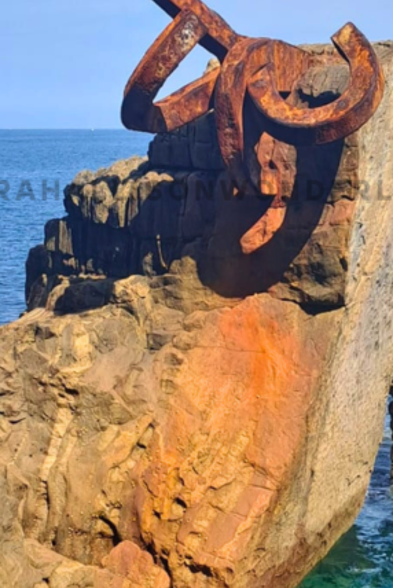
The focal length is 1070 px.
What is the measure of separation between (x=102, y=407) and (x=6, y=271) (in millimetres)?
28982

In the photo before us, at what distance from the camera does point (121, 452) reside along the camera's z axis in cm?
1175

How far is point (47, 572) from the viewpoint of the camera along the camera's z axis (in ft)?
34.9

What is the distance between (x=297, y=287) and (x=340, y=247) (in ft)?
2.53

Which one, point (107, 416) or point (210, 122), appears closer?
point (107, 416)

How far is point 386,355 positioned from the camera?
14.9 meters

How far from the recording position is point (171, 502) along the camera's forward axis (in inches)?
456

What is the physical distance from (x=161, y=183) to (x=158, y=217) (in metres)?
0.47

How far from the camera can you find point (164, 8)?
12.3 m

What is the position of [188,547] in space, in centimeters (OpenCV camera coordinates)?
(-8, 257, 1130)

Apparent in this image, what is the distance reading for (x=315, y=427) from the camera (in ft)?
41.0

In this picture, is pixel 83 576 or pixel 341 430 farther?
pixel 341 430

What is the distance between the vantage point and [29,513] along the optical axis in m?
11.0

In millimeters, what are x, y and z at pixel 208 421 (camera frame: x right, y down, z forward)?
(131, 1392, 12101)

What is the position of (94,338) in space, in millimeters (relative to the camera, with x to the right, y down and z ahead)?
(-1161, 494, 12293)

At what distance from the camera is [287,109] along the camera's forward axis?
11526mm

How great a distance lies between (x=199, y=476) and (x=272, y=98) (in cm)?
417

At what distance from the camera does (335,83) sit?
12.7 metres

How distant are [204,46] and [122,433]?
179 inches

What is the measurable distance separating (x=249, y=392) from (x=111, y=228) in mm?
4224
